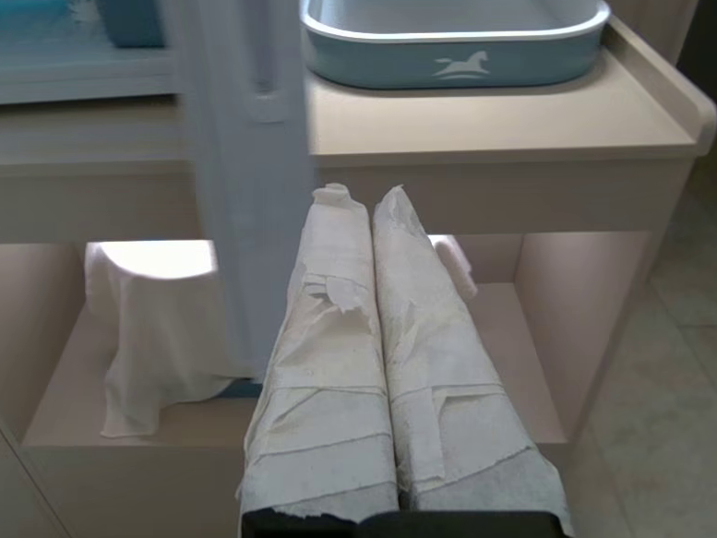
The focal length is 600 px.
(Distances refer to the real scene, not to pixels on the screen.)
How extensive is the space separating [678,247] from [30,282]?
1669 mm

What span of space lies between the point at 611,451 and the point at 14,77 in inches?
51.89

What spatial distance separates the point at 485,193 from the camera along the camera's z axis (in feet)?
1.937

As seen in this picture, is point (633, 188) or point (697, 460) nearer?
point (633, 188)

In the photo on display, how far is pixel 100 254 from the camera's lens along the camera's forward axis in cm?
84.4

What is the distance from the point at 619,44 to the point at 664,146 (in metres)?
0.189

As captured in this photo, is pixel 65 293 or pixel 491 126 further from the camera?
pixel 65 293

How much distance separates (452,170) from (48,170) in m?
0.383

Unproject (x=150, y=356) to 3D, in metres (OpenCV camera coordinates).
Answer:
(-0.308, 0.129, 0.867)

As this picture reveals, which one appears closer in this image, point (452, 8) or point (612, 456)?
point (452, 8)

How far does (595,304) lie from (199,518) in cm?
73.9

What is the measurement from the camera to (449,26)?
803 mm

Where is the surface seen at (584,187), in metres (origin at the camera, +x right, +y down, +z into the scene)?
(0.217, -0.079, 0.596)

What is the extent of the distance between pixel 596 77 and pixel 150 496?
0.903m

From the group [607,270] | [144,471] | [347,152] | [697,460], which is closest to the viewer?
[347,152]

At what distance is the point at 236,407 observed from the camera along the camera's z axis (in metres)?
0.929

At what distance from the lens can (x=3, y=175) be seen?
552 mm

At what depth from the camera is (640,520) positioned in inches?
48.74

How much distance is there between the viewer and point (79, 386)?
96.0 cm

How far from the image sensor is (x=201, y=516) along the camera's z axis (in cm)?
102.8

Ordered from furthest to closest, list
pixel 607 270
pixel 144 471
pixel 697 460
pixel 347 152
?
pixel 697 460 → pixel 144 471 → pixel 607 270 → pixel 347 152

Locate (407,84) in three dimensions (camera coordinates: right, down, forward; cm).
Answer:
(5.1, -20.0, 65.3)

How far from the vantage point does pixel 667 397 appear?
56.86 inches
